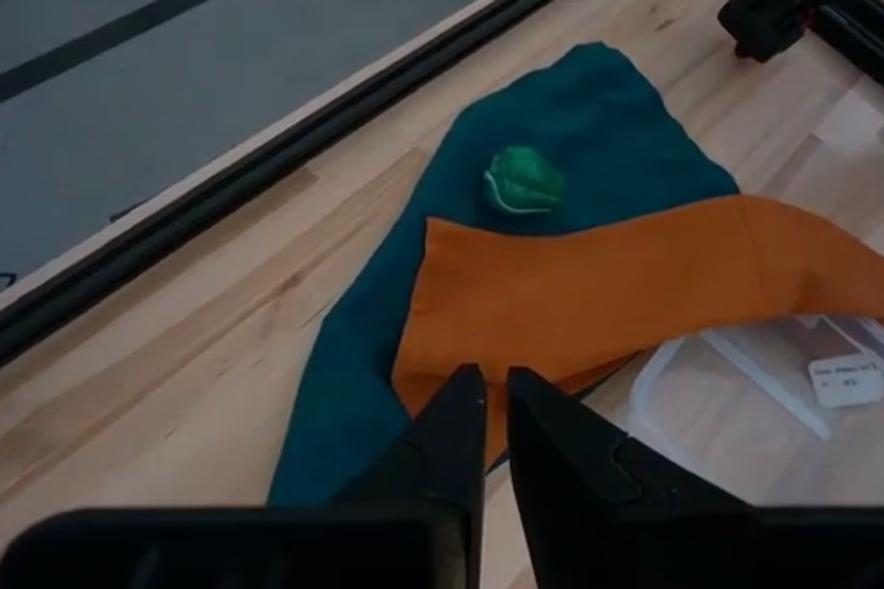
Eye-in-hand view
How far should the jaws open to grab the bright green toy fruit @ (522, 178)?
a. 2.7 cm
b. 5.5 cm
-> b
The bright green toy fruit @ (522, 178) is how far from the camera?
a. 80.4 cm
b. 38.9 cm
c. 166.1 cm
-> b
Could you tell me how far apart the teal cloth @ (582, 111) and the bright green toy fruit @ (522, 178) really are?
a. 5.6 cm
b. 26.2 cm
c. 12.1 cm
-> c
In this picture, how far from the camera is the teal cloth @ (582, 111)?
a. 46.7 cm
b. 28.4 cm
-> a
